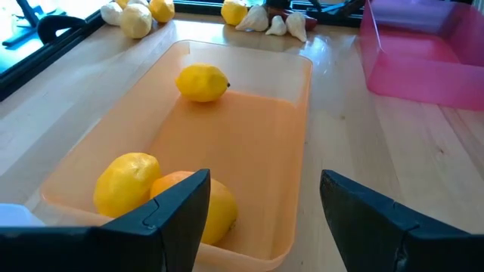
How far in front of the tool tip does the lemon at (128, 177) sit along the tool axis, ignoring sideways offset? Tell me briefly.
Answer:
The lemon at (128, 177): 7.9 centimeters.
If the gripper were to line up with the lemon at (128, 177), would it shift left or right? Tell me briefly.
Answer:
Left, that's it.
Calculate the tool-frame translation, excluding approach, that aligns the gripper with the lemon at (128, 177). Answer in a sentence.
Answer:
You'd move 10.4 centimeters to the left and 4.2 centimeters down.
